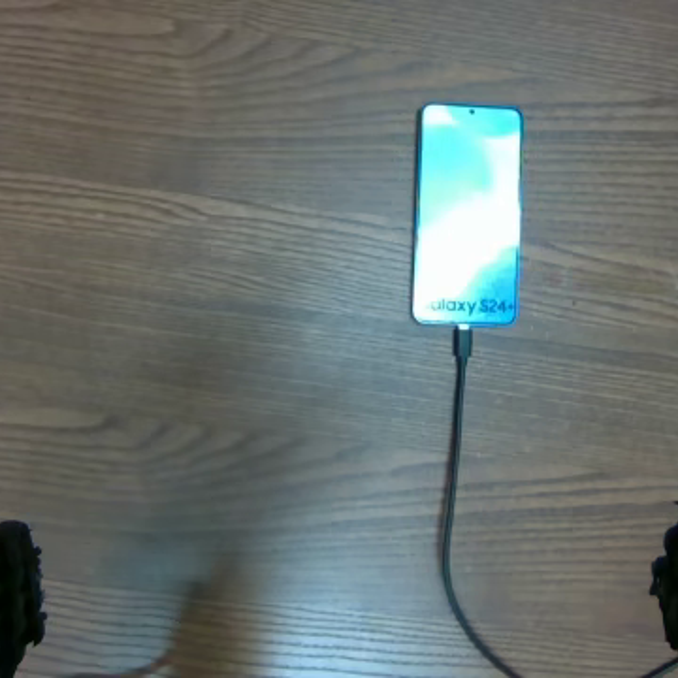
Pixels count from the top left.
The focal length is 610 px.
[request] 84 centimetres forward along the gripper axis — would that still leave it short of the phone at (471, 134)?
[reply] No.
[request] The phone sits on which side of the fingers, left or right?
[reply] Right.
